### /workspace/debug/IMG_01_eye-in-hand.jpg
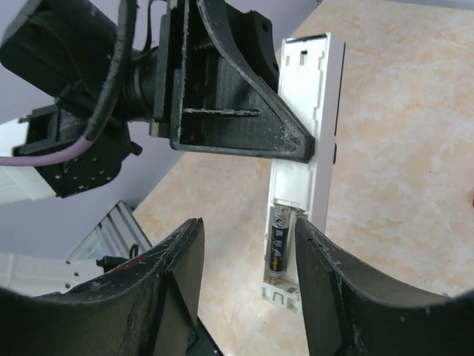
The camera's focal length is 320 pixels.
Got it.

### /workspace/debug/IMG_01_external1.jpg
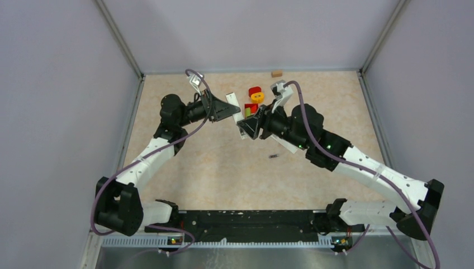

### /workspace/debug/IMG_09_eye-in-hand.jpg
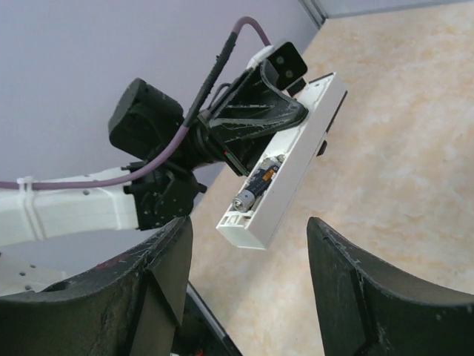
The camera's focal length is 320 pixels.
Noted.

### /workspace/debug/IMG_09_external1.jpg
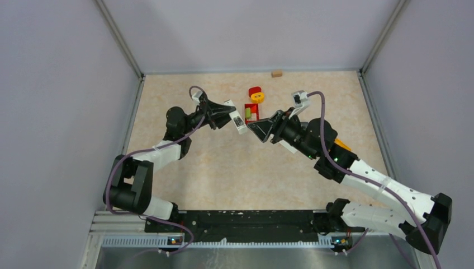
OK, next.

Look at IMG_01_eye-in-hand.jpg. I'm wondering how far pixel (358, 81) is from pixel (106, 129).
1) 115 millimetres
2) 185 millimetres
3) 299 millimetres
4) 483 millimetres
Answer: 4)
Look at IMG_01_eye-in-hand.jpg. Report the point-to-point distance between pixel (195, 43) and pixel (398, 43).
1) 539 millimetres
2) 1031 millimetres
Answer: 1)
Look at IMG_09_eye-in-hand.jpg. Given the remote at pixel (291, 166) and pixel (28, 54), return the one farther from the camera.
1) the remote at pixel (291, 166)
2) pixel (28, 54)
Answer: 2)
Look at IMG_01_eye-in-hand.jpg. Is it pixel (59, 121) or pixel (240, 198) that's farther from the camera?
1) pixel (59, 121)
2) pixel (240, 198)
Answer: 2)
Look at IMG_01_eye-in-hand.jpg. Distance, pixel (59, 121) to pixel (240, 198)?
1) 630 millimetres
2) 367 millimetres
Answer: 2)
